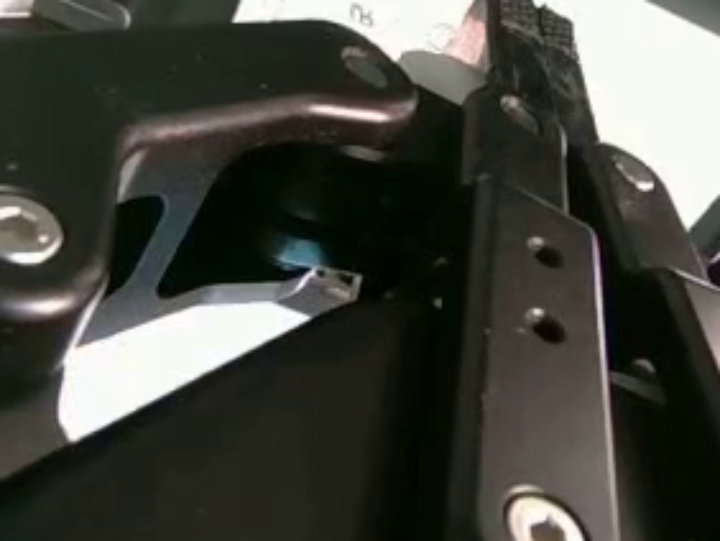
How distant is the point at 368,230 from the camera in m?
0.121

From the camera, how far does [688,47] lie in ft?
0.677

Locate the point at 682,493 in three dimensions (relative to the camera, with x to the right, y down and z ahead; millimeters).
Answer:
(28, 20, 88)

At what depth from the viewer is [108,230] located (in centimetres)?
8.2

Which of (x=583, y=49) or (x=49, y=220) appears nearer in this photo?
(x=49, y=220)

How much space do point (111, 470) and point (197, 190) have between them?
0.042 m

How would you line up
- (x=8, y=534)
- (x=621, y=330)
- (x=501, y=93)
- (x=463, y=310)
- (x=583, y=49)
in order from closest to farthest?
(x=8, y=534) → (x=463, y=310) → (x=621, y=330) → (x=501, y=93) → (x=583, y=49)

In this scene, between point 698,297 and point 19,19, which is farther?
point 19,19

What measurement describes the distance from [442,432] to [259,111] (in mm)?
43

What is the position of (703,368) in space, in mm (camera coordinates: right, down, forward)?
(32, 9, 93)

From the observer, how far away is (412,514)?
0.245 feet

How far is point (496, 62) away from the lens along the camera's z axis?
144 millimetres

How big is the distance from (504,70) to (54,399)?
85 millimetres

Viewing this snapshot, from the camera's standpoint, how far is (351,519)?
7.3cm

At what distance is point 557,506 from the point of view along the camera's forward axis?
7.1 centimetres

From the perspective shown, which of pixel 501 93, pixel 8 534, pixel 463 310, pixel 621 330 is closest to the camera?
pixel 8 534

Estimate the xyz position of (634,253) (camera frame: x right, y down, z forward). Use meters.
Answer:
(0.031, -0.002, 0.113)

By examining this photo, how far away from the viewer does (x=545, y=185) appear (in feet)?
0.374

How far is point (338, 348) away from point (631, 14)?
143mm

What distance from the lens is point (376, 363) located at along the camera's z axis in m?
0.086

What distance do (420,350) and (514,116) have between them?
47 millimetres

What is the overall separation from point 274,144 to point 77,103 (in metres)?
0.024
